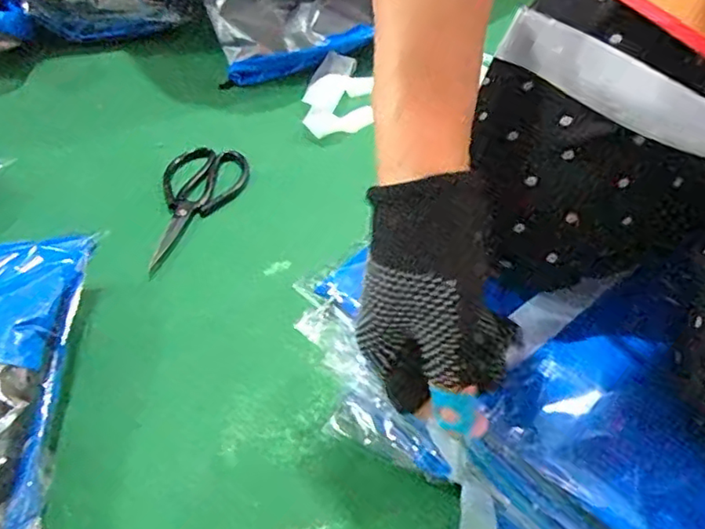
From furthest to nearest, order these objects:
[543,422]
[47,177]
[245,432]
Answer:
1. [47,177]
2. [245,432]
3. [543,422]

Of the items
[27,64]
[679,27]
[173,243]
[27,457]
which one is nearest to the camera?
[679,27]

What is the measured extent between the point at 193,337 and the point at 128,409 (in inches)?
3.44

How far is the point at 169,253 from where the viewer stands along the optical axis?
610 mm

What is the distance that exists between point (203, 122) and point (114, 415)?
0.459 m

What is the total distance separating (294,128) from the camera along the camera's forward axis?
77.7cm

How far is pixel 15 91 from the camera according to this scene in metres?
0.837

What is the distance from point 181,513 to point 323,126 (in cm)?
50.1

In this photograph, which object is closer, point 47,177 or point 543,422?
point 543,422

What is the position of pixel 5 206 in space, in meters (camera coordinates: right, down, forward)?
(-0.414, -0.068, 0.662)

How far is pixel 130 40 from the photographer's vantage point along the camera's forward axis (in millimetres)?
923

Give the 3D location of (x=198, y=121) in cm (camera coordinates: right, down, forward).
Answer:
(-21.8, -20.2, 81.1)

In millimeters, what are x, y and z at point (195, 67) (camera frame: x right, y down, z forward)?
(-257, -321, 929)

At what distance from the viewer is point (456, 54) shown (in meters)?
0.295

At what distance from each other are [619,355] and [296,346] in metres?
0.278

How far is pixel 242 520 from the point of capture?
450 mm

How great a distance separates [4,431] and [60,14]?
2.398 feet

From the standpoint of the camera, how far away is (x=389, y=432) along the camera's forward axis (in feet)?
1.547

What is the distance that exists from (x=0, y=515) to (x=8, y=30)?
0.736m

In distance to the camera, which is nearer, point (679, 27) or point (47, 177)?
point (679, 27)

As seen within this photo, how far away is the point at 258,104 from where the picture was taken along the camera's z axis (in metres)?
0.839

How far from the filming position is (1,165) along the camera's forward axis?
2.128 ft
